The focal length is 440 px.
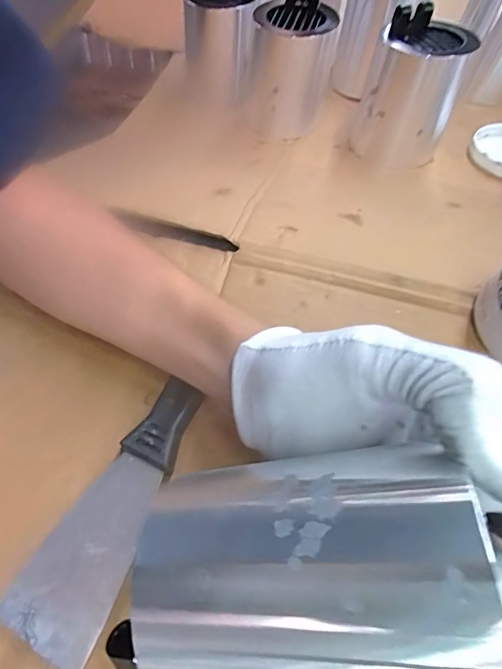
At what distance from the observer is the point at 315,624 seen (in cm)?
13.9

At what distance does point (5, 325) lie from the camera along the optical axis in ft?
0.923

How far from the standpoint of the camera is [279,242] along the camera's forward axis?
31.9 centimetres

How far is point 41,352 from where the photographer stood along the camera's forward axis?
270mm

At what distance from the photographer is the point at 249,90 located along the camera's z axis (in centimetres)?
50.3

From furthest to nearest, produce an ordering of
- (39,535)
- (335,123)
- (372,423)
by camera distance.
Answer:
(335,123) → (39,535) → (372,423)

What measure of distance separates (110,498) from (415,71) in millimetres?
422

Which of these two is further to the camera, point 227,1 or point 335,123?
point 335,123

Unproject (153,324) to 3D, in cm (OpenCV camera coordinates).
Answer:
(-5.3, -0.6, 22.4)

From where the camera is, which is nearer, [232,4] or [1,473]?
[1,473]

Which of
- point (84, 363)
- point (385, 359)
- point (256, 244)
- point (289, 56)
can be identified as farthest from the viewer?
point (289, 56)

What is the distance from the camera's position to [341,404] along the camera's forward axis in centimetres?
16.1

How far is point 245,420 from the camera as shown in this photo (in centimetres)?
20.2

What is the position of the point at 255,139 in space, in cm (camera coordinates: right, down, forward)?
(0.2, -23.5, 51.4)

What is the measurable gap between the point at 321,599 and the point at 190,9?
542 millimetres

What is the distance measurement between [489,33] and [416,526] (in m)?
0.600

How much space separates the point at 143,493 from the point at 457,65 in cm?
43.2

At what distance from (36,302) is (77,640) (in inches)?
7.28

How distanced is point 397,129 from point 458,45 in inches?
3.17

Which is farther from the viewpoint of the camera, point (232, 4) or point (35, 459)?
point (232, 4)

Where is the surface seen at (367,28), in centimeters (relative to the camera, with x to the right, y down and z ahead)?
(12.9, -35.0, 50.1)

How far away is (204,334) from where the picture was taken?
0.710 ft

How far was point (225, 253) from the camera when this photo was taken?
31.8 centimetres
